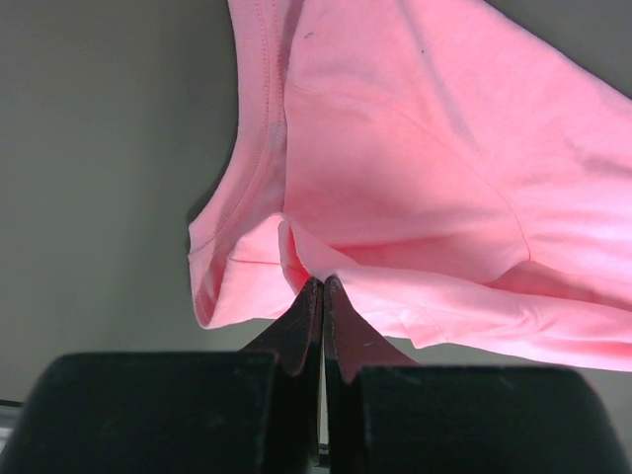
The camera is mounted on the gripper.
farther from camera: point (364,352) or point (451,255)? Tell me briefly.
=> Farther: point (451,255)
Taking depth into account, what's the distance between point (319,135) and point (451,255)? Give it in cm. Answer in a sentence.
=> I'd say 12.1 centimeters.
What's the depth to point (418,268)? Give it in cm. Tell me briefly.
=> Approximately 25.8 centimeters.
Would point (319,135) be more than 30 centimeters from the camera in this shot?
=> Nope
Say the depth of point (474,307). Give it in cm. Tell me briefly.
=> Depth: 26.5 centimeters.
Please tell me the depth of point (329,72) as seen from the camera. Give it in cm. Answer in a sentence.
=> I'd estimate 18.6 centimeters.
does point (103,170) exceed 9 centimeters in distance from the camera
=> Yep
